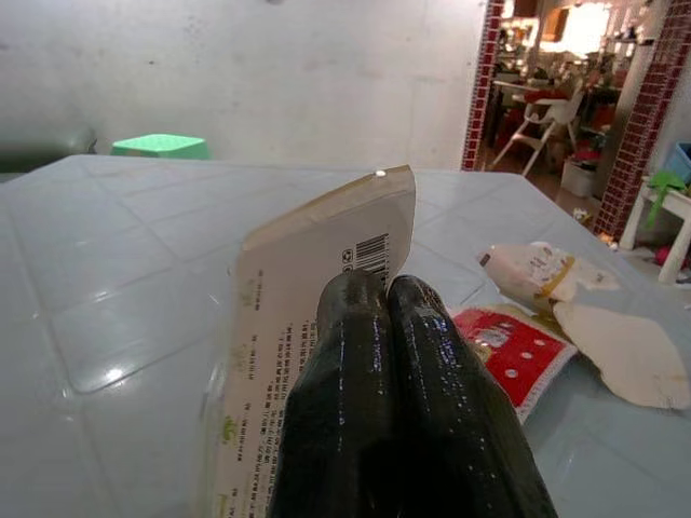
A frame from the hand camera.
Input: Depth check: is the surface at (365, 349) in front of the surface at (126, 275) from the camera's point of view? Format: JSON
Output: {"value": true}
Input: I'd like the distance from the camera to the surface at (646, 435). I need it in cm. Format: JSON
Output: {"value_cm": 24.4}
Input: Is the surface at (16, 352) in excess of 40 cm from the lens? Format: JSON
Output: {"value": false}
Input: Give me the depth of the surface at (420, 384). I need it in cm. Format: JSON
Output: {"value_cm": 6.4}
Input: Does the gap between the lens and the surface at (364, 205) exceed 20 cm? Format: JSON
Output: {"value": false}
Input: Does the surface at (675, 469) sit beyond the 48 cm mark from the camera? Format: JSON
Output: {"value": false}
